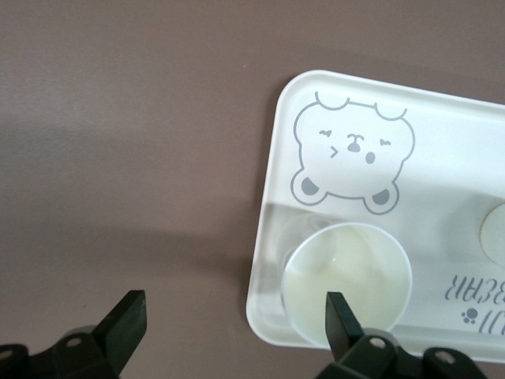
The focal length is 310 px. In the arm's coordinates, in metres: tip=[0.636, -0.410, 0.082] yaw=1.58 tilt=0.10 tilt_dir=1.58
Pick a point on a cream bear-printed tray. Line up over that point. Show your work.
Cream bear-printed tray: at (405, 161)
Where the gripper would land: (231, 259)
Offset right in the image ≈ 0.147 m
Offset up in the image ≈ 0.078 m
Image right, in the arm's axes = (cos(yaw), sin(yaw)) = (cos(1.58), sin(1.58)) = (-0.009, 1.000)
Image up, in the arm's axes = (-sin(yaw), cos(yaw)) = (-1.000, -0.009)
Move = offset right × image right + offset up × image up = 0.147 × (-0.009, 1.000) + 0.078 × (-1.000, -0.009) = (-0.079, 0.146) m
Target = tip + move = (0.636, -0.410) + (-0.079, 0.146) = (0.557, -0.264) m
Distance to move = √((-0.079)² + 0.146²) = 0.166 m
Already lined up (within 0.02 m)? 0.166 ≥ 0.02, so no
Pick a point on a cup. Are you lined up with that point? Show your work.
Cup: at (355, 260)
Where the gripper would land: (231, 259)
Offset right in the image ≈ 0.102 m
Offset up in the image ≈ -0.003 m
Image right, in the arm's axes = (cos(yaw), sin(yaw)) = (cos(1.58), sin(1.58)) = (-0.009, 1.000)
Image up, in the arm's axes = (-sin(yaw), cos(yaw)) = (-1.000, -0.009)
Move = offset right × image right + offset up × image up = 0.102 × (-0.009, 1.000) + (-0.003) × (-1.000, -0.009) = (0.002, 0.102) m
Target = tip + move = (0.636, -0.410) + (0.002, 0.102) = (0.638, -0.308) m
Distance to move = √(0.002² + 0.102²) = 0.102 m
Lined up (within 0.02 m)? 0.102 ≥ 0.02, so no
